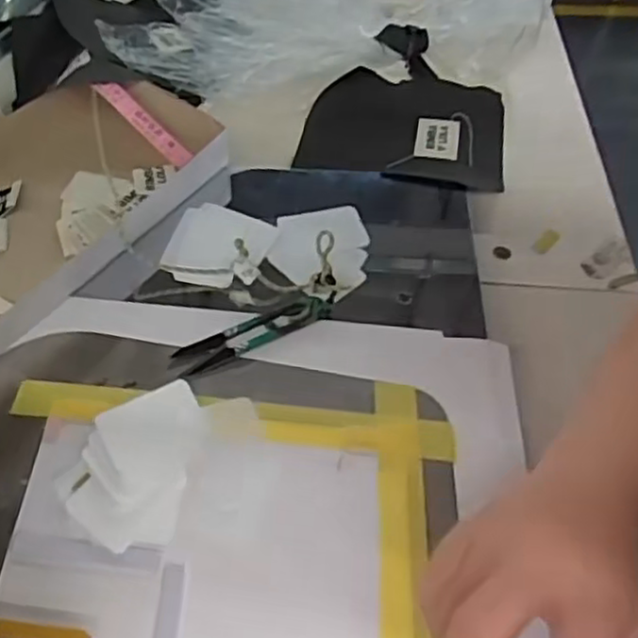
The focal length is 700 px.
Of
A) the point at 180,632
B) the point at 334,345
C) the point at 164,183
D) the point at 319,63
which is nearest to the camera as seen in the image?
the point at 180,632

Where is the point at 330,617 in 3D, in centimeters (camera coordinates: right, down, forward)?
(0.4, 15.1, 37.4)

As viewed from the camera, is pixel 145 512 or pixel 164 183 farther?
pixel 164 183

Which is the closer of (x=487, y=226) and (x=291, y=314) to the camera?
(x=291, y=314)

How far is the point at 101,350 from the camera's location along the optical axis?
0.443m

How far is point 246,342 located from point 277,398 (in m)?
0.043

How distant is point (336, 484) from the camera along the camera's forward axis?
405 millimetres

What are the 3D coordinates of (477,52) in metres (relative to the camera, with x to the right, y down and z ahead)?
(0.142, -0.245, 0.652)

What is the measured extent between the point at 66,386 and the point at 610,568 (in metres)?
0.304

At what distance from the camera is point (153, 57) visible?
580mm

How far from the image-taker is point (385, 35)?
613 millimetres

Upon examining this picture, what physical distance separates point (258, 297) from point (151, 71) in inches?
8.96

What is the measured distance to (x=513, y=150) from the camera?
2.085 feet

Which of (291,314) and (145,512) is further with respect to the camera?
(291,314)

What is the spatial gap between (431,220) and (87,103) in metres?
0.290

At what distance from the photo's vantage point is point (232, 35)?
22.29 inches

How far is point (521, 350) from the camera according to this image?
1.625ft

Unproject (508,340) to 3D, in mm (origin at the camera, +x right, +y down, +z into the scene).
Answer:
(124, 13, 499)

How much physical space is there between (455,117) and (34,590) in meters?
0.499

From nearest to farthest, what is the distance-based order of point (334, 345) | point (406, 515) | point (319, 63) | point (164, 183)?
point (406, 515) → point (334, 345) → point (164, 183) → point (319, 63)

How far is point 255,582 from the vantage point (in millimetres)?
378

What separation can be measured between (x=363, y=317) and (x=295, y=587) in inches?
6.93

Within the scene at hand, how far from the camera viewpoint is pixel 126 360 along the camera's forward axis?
0.439m
